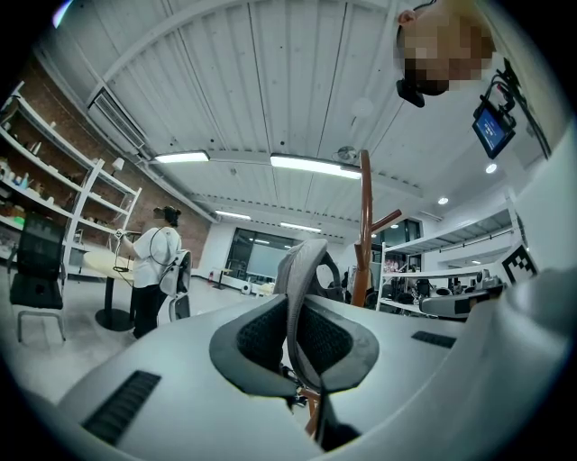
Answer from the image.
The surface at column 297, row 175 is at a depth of 2.37 m.
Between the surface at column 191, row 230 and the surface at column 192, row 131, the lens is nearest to the surface at column 192, row 131.
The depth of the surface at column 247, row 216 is 4.19 m.
